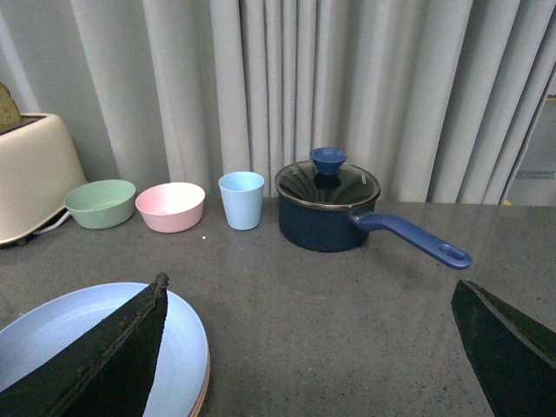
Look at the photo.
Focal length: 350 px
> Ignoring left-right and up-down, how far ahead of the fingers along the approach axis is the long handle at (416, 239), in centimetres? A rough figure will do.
26
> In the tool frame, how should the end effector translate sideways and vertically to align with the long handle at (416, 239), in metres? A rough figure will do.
right: 0.15 and down: 0.16
